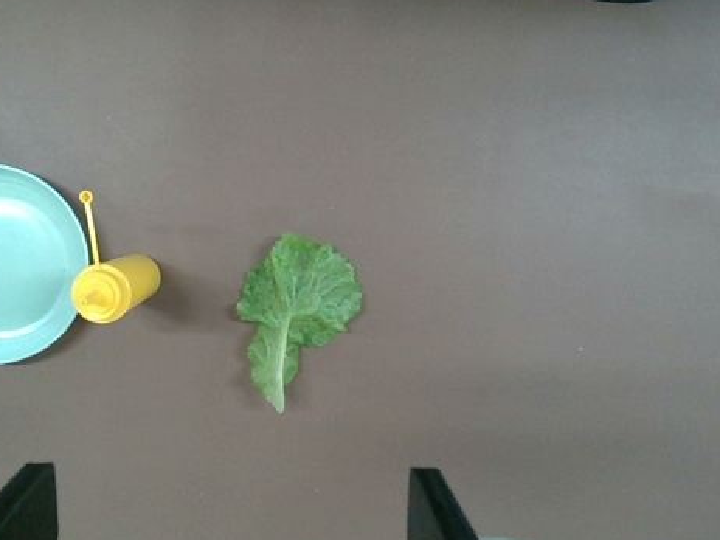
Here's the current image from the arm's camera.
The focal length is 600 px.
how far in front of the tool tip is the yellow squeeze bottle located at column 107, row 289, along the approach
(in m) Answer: 0.304 m along the approach axis.
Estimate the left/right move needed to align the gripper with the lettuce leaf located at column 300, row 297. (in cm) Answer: I'd say 3.6 cm right.
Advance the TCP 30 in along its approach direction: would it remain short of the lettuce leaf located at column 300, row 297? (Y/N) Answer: N
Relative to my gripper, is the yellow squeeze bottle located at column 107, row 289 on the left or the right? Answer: That's left.
